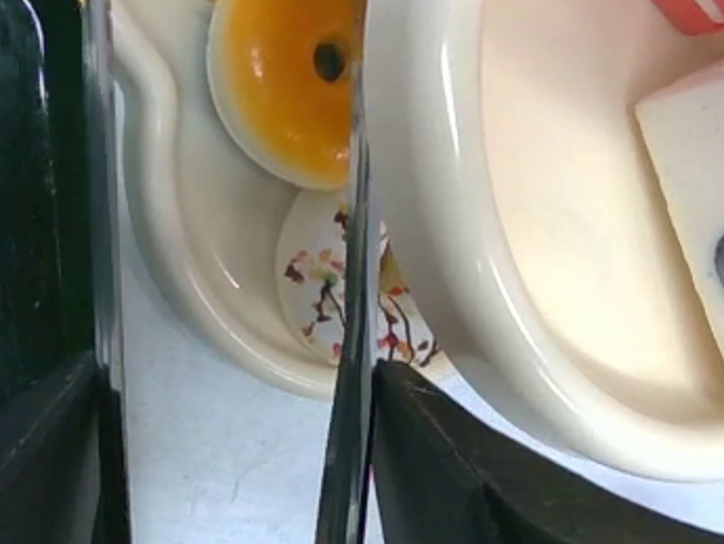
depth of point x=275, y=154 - 227mm.
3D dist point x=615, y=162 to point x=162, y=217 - 134mm.
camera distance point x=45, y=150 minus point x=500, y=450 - 122mm.
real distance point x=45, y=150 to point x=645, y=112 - 157mm.
